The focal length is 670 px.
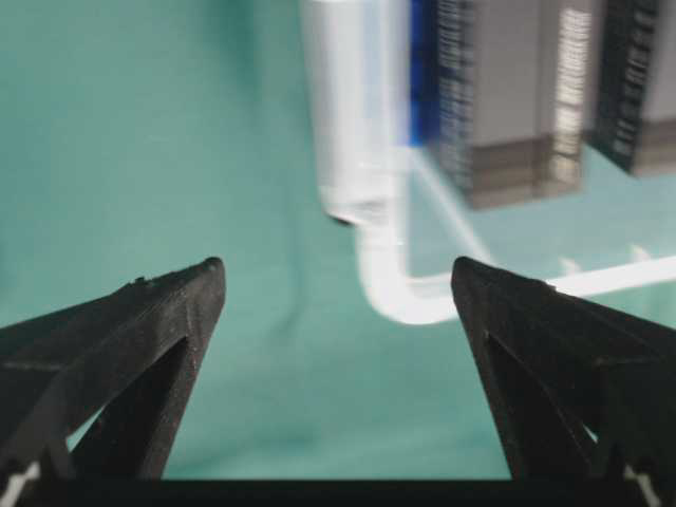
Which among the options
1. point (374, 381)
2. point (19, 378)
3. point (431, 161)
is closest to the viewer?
point (19, 378)

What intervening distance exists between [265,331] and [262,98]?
0.528ft

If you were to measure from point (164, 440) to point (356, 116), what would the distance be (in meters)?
0.134

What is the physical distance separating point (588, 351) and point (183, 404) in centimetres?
8.2

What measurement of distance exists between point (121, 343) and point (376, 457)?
456mm

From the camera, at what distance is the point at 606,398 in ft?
0.294

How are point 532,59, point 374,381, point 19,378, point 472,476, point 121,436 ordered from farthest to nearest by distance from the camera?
1. point 472,476
2. point 374,381
3. point 532,59
4. point 121,436
5. point 19,378

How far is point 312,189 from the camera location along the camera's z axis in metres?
0.411

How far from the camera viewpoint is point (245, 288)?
0.439 m

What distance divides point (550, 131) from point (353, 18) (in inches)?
4.71

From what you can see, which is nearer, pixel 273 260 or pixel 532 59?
pixel 532 59

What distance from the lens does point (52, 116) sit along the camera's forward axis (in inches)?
14.48

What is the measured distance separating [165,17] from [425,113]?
0.145 m

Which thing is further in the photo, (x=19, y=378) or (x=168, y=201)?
(x=168, y=201)

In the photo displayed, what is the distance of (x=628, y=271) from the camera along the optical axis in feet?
0.888

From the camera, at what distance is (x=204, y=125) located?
1.252 feet

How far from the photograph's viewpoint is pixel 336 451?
0.521m

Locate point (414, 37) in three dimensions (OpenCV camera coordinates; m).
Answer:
(0.042, -0.102, 0.325)

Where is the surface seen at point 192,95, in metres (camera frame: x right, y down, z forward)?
(-0.075, -0.085, 0.373)

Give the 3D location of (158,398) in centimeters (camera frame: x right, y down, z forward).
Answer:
(-3.4, 3.0, 13.4)

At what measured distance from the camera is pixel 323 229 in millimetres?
426

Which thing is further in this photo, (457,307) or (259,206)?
(259,206)

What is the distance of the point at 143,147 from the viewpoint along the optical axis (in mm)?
383
